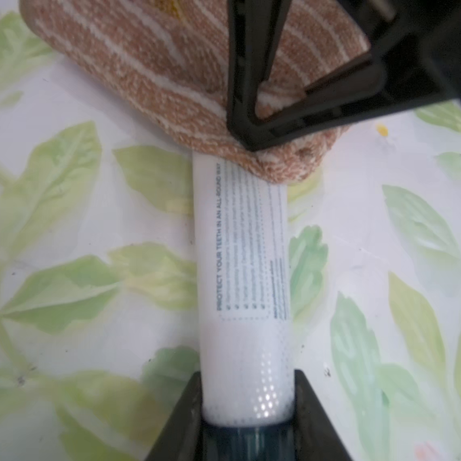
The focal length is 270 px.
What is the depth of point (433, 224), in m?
0.141
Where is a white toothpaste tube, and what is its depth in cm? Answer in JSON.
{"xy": [241, 216], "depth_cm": 10.0}
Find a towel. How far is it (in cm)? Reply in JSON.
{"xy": [152, 47], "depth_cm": 11.0}
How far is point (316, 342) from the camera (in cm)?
11.0
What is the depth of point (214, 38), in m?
0.120
